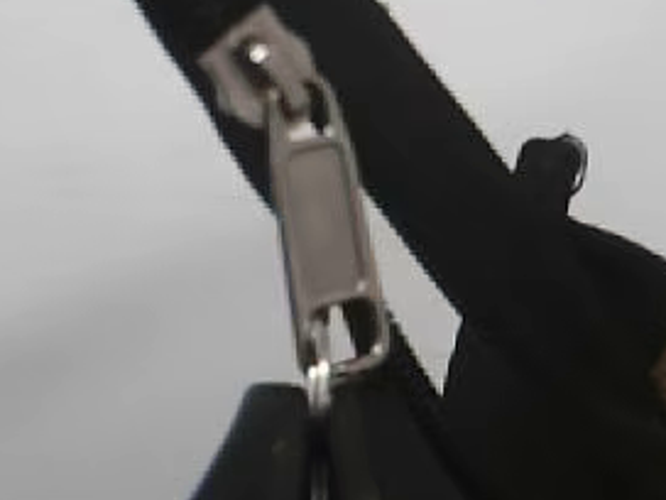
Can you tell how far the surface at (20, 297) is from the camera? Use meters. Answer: 0.37 meters
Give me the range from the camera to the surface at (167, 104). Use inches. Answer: 17 inches
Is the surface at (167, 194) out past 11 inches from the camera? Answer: yes
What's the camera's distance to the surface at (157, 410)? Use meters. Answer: 0.35 meters
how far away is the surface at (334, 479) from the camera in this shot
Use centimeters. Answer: 10 centimeters
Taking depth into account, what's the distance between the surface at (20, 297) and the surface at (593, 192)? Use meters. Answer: 0.19 meters
